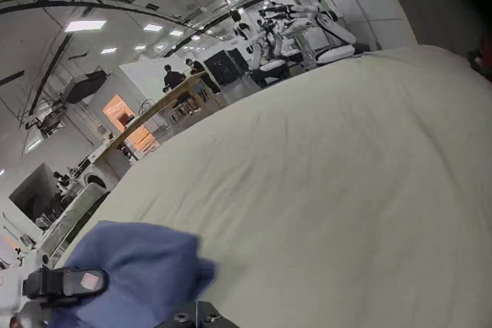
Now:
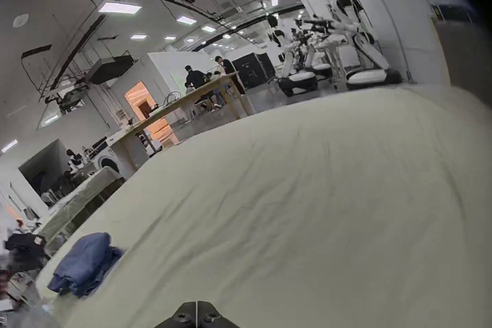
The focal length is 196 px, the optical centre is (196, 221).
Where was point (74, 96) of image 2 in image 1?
[53, 118]
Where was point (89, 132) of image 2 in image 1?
[73, 152]
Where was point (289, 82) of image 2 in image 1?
[260, 73]
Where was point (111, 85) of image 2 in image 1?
[88, 103]
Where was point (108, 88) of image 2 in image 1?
[86, 105]
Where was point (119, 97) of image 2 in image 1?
[97, 113]
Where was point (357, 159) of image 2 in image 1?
[317, 128]
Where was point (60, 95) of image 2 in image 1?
[40, 119]
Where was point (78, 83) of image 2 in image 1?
[56, 104]
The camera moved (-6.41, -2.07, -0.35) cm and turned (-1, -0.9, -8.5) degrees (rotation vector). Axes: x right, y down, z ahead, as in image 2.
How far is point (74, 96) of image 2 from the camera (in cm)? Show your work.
Same point in image 1: (53, 118)
Lens distortion: too large to triangulate
Depth by eye ≈ 549.9 cm
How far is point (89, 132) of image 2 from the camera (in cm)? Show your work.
Same point in image 1: (73, 152)
Lens distortion: too large to triangulate
Depth by eye ≈ 642.0 cm
